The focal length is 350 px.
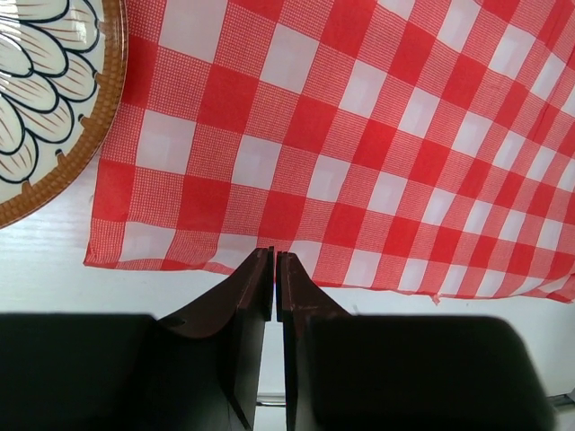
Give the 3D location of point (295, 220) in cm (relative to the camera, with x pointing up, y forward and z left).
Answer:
(-0.1, 25.4, -0.5)

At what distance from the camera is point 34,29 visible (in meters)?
0.160

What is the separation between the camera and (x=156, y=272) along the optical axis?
0.243 meters

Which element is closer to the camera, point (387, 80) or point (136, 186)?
point (136, 186)

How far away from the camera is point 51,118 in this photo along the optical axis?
16.9 cm

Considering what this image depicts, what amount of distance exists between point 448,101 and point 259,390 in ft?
0.984

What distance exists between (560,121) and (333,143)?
9.21 inches

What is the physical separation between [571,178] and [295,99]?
327 millimetres

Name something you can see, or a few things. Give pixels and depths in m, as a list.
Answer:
- plate (45,90): 0.168 m

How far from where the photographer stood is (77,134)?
166 mm

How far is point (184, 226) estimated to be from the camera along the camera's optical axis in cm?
21.5

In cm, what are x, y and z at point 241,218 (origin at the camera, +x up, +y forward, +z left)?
(0.0, 23.4, 3.1)

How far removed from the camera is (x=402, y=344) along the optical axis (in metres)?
0.033

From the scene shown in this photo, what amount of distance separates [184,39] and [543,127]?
1.031 feet

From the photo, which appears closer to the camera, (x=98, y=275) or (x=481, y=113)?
(x=98, y=275)

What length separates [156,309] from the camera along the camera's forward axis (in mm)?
255

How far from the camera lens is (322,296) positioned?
9.4 centimetres

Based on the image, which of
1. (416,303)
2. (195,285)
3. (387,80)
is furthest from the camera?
(416,303)
